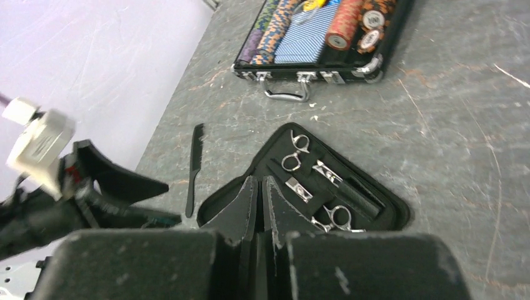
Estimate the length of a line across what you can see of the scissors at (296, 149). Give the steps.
True size ≈ 5.5 cm
Opposite edges: (290, 171), (302, 134)
Size in pixels = sqrt((302 - 290)^2 + (171 - 134)^2) = 39 px
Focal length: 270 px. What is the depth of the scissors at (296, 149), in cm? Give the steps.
Depth = focal length * true size / size in pixels = 270 * 5.5 / 39 = 38.1 cm
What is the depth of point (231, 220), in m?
0.084
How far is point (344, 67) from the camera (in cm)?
34.3
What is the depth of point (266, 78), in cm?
45.4
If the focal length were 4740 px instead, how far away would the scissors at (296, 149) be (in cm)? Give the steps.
Depth = focal length * true size / size in pixels = 4740 * 5.5 / 39 = 668.5 cm
